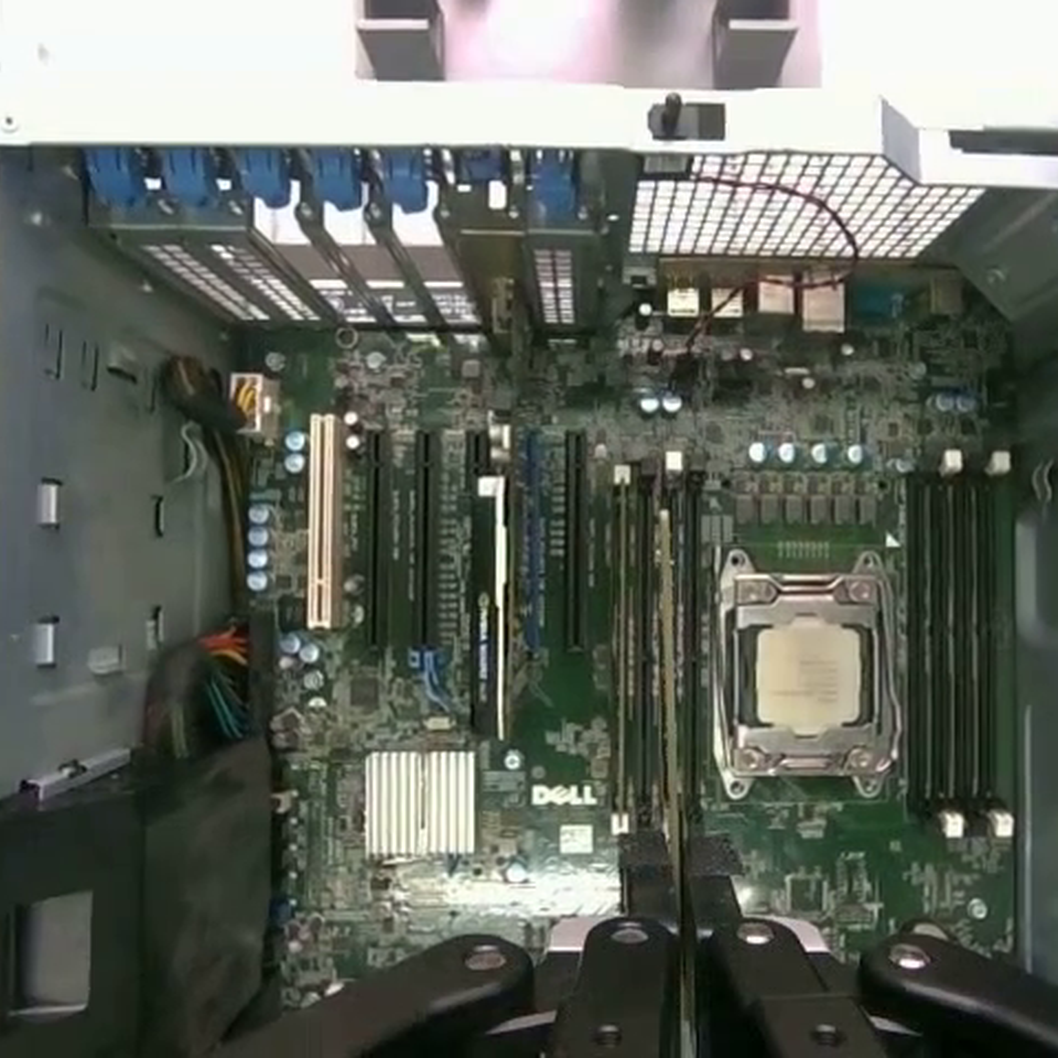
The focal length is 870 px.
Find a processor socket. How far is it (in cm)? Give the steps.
Location: (803, 640)
Edge pixels: (802, 574), (807, 777)
Apparent size = √((807 - 802)² + (777 - 574)²) = 203 px
Physical size ≈ 8.4 cm
Distance = focal length · physical size / apparent size = 870 · 8.4 / 203 = 36.0 cm
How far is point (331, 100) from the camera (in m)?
0.215
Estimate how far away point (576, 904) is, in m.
0.360
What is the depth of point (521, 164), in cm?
25.0
